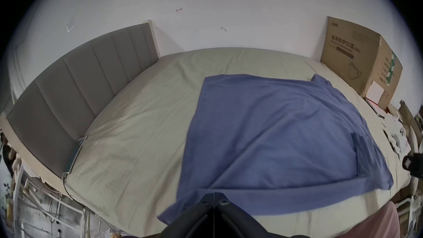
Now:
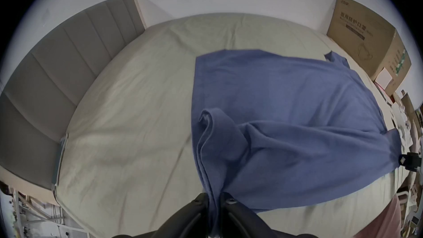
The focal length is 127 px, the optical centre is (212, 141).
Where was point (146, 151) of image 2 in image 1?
[150, 151]
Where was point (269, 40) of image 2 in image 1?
[256, 73]
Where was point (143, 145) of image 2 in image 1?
[149, 147]
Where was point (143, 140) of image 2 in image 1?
[149, 145]
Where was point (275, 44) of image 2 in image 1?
[260, 77]
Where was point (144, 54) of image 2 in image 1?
[156, 83]
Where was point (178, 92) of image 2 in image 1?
[177, 115]
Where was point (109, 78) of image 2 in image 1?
[127, 98]
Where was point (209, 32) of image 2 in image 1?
[208, 67]
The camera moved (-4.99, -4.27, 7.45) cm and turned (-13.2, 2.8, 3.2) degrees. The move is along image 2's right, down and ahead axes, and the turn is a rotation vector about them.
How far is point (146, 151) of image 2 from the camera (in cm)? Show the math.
Same point in image 1: (150, 151)
Lens distortion: too large to triangulate
Depth ≈ 17.2 cm
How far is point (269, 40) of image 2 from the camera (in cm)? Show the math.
Same point in image 1: (256, 73)
Lens distortion: too large to triangulate
Depth ≈ 31.0 cm
